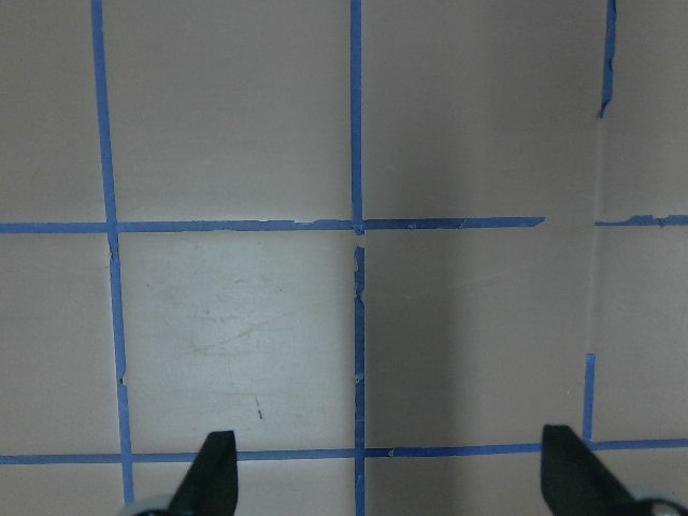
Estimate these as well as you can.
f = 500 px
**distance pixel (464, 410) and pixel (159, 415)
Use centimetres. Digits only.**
31.6

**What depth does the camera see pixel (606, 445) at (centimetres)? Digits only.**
53.3

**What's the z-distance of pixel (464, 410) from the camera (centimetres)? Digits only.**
52.3

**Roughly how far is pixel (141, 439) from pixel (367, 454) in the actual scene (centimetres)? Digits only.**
23.5

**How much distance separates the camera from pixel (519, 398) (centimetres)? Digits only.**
52.3

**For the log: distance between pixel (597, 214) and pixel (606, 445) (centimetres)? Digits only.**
24.8

